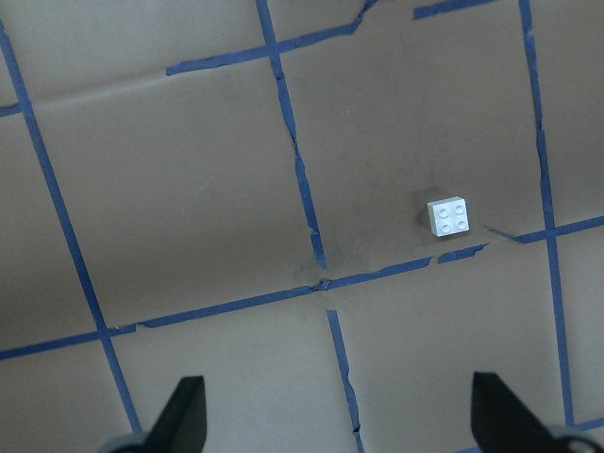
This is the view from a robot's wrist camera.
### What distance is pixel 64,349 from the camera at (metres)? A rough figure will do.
0.46 metres

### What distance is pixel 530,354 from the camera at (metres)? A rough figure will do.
0.48 metres

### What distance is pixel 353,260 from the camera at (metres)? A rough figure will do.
0.45 metres

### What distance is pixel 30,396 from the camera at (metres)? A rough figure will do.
0.47 metres

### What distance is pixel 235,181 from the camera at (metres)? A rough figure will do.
0.43 metres

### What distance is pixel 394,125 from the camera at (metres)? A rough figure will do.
0.43 metres

